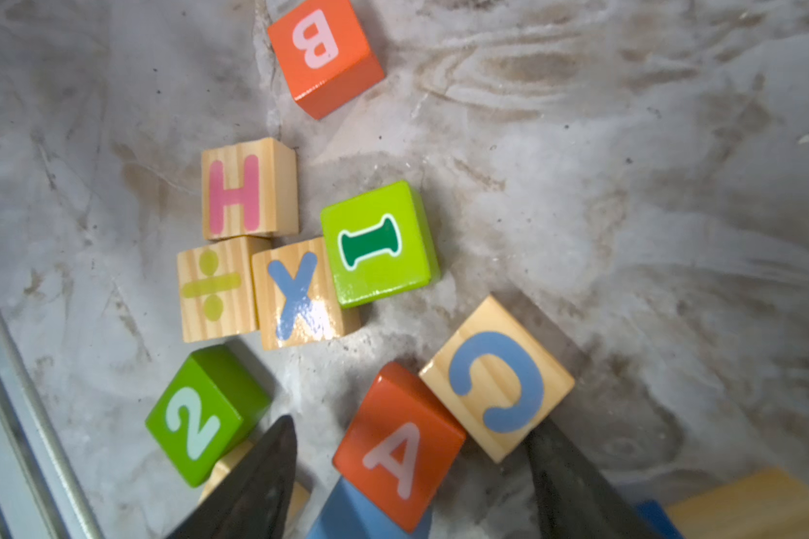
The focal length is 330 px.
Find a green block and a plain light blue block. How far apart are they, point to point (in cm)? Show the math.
Green block: pixel (213, 402), depth ≈ 10.6 cm
Plain light blue block: pixel (349, 517), depth ≈ 9.5 cm
Difference across the image ≈ 5.3 cm
Depth difference = 10.6 - 9.5 = 1.1 cm
Total distance = √(difference across the image² + depth difference²) = √(5.3² + 1.1²) = 5.4 cm
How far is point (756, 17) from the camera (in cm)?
9.1
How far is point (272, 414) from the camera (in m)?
0.118
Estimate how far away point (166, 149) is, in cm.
13.8
